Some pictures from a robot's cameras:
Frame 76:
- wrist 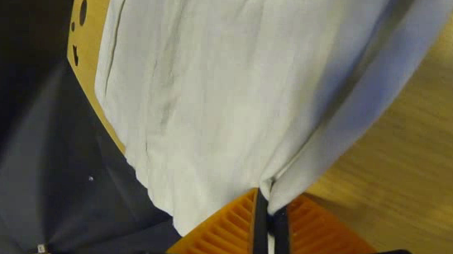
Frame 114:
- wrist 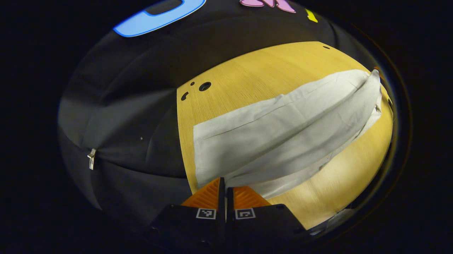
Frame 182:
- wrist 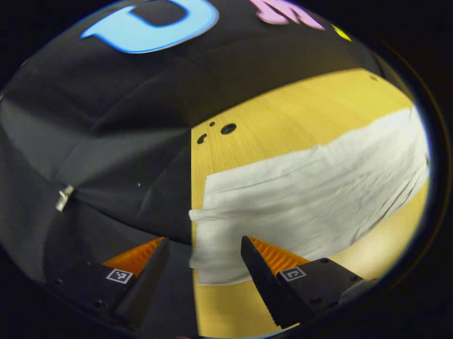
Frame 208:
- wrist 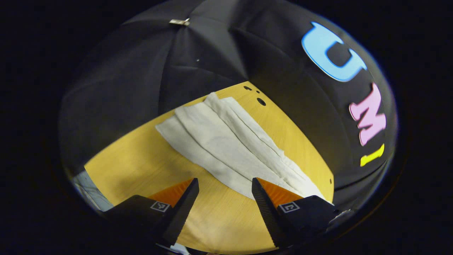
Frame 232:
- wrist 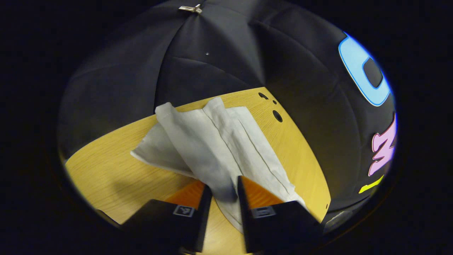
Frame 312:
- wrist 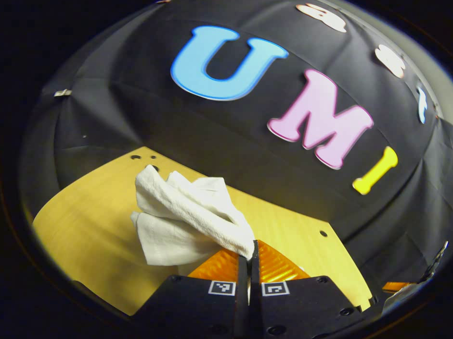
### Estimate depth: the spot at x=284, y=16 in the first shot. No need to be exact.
Relative to the camera, the spot at x=284, y=16 in the first shot sits at a depth of 11 cm.

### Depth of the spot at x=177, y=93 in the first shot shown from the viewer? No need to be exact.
By my estimate, the spot at x=177, y=93 in the first shot shown is 19 cm from the camera.

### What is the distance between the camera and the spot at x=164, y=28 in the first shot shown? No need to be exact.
The camera sees the spot at x=164, y=28 in the first shot shown at a depth of 19 cm.

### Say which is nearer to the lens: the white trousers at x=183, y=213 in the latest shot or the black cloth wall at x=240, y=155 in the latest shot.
Of the white trousers at x=183, y=213 in the latest shot and the black cloth wall at x=240, y=155 in the latest shot, the shallower in depth is the white trousers.

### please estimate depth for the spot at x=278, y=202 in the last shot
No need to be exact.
The depth of the spot at x=278, y=202 in the last shot is 68 cm.

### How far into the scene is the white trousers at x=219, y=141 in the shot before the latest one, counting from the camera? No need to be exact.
Measured from the camera, the white trousers at x=219, y=141 in the shot before the latest one is 17 cm away.

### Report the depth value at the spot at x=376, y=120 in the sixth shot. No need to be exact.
The z-distance from the camera to the spot at x=376, y=120 in the sixth shot is 35 cm.

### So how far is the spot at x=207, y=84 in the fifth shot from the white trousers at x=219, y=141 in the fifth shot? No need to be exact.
Straight-line distance, the spot at x=207, y=84 in the fifth shot to the white trousers at x=219, y=141 in the fifth shot: 37 cm.

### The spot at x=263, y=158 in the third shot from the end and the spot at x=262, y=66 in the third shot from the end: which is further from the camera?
Measured from the camera, the farther of the spot at x=263, y=158 in the third shot from the end and the spot at x=262, y=66 in the third shot from the end is the spot at x=262, y=66 in the third shot from the end.

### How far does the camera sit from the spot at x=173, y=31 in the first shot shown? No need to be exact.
Seen from the camera, the spot at x=173, y=31 in the first shot shown lies at a depth of 18 cm.

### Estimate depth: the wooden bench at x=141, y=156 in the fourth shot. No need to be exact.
The z-distance from the camera to the wooden bench at x=141, y=156 in the fourth shot is 14 cm.

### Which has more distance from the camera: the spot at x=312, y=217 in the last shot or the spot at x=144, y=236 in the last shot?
Depth comparison of the spot at x=144, y=236 in the last shot and the spot at x=312, y=217 in the last shot: the farther is the spot at x=312, y=217 in the last shot.

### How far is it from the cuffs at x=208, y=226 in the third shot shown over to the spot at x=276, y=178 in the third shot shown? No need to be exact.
Measured in 3D, the distance from the cuffs at x=208, y=226 in the third shot shown to the spot at x=276, y=178 in the third shot shown is 16 cm.

